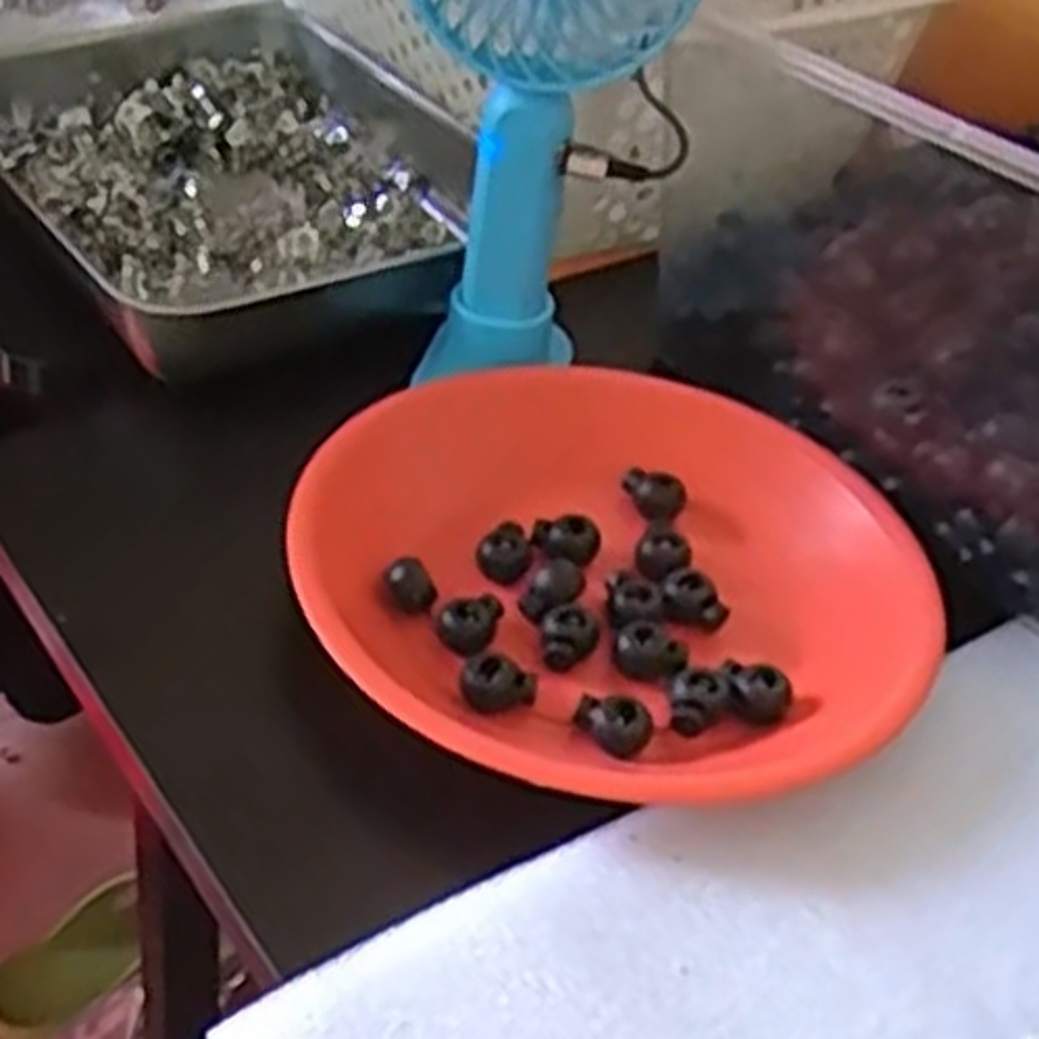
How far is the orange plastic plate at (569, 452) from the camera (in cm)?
46.6
